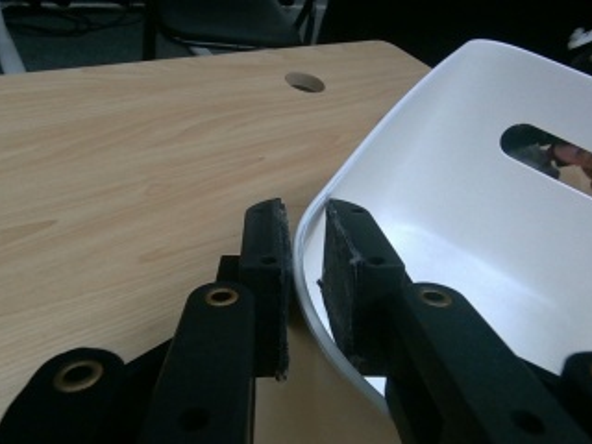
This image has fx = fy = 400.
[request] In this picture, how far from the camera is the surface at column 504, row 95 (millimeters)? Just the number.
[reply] 242
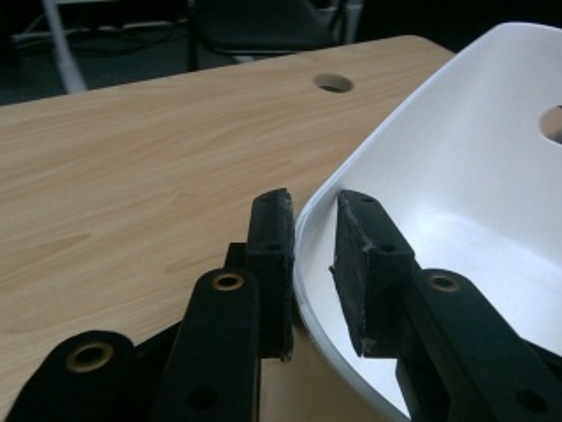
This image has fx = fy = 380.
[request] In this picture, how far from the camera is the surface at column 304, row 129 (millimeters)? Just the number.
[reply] 387
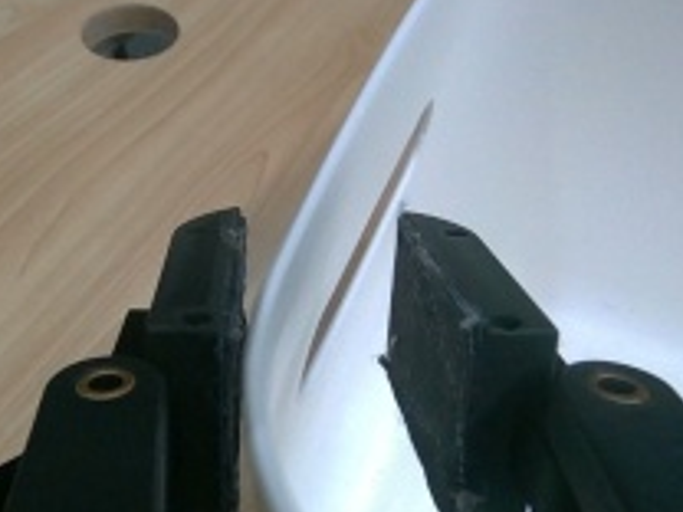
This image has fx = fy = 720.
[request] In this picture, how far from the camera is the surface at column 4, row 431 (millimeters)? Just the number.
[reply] 217
